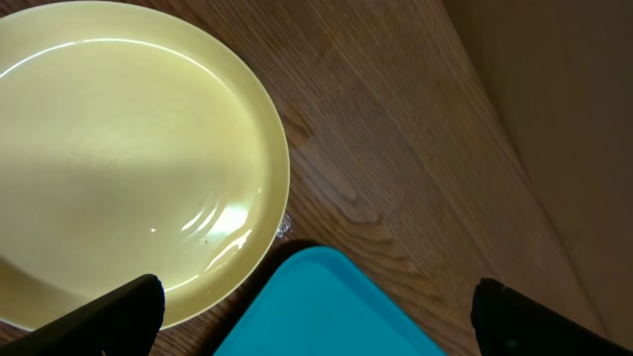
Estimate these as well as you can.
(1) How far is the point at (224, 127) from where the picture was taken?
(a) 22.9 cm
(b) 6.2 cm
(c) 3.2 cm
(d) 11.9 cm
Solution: a
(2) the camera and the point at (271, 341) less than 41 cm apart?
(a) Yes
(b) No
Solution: a
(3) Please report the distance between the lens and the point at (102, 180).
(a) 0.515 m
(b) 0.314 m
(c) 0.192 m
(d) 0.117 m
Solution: c
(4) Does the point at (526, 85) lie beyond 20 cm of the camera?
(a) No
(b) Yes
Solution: b
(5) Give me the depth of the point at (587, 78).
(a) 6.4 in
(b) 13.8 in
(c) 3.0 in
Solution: b
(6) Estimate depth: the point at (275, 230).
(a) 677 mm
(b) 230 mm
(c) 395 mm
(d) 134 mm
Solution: b
